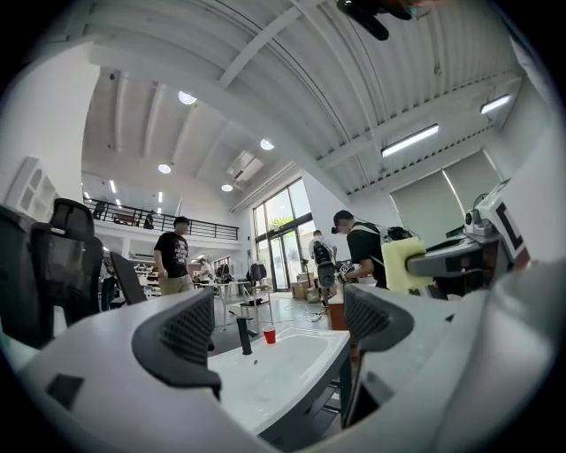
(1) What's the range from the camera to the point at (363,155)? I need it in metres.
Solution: 2.26 m
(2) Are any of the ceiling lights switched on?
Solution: Yes, several of the ceiling lights are glowing.
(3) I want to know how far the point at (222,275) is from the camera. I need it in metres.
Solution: 2.36 m
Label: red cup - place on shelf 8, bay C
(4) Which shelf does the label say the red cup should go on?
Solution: Shelf 8
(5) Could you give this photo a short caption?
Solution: A fisheye view of people working in a bright, high-ceilinged workshop with a white basin in the foreground.
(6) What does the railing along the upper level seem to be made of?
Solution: The railing looks like it is made of dark metal.
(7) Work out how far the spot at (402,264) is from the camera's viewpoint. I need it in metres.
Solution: 0.14 m
